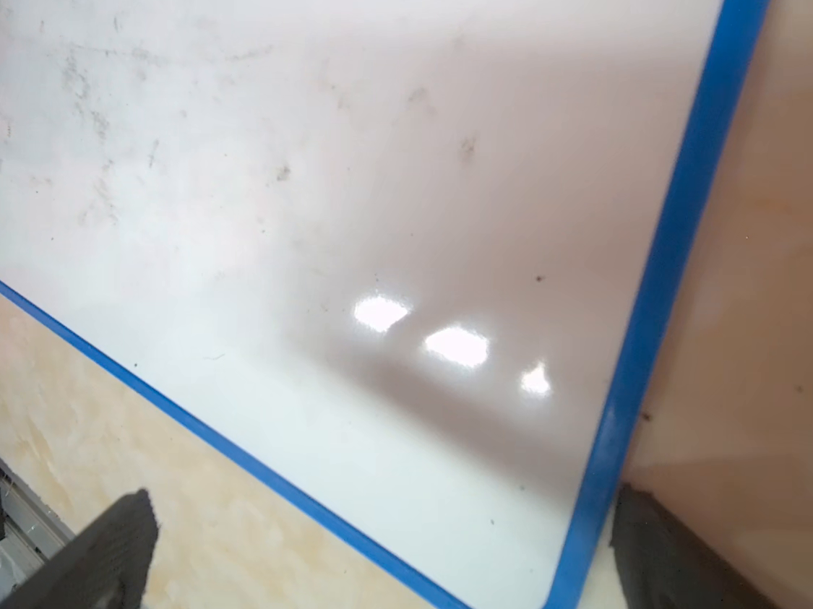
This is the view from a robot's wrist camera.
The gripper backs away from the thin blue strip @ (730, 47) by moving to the left.
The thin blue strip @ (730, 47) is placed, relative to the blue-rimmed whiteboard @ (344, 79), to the right in this shot.
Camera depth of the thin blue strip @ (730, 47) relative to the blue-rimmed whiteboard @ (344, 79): closer.
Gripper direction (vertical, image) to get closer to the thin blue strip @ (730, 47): up.
